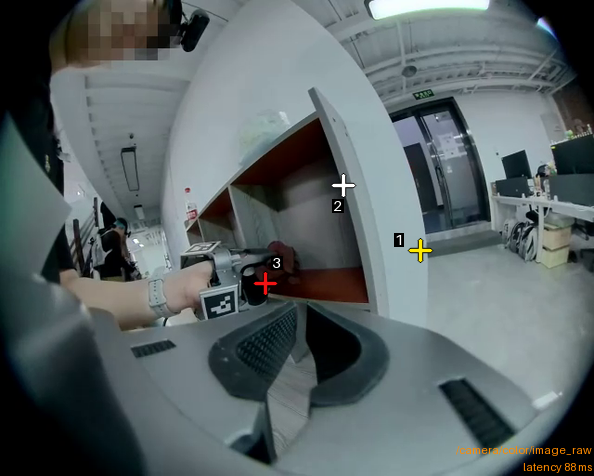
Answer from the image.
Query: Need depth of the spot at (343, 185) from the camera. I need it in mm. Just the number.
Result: 168
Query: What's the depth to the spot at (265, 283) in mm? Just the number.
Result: 269
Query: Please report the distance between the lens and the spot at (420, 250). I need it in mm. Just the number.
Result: 232
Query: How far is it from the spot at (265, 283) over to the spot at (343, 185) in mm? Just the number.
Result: 226
